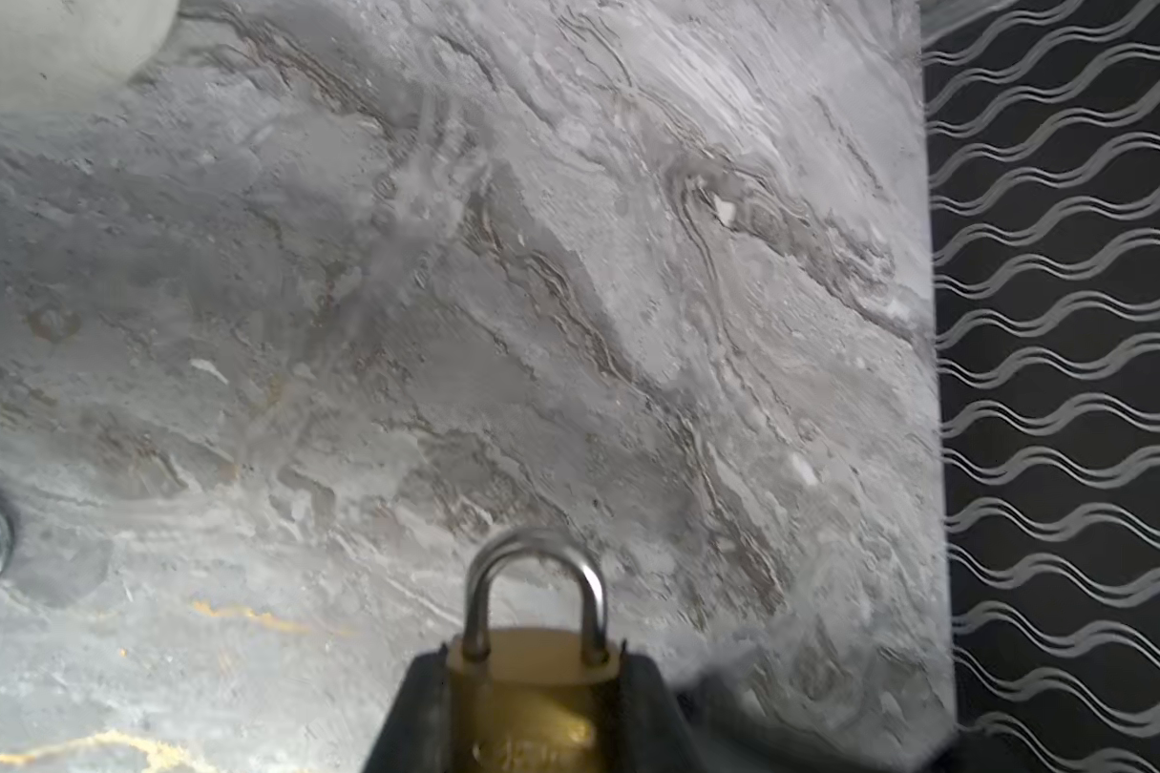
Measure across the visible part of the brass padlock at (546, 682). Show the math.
Physical size ≈ 2.2 cm
Edges: (452, 682), (616, 682)
Size in the image = 616 - 452 = 164 px
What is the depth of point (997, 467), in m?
0.568
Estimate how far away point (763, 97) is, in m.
0.481
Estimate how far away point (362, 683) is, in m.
0.262
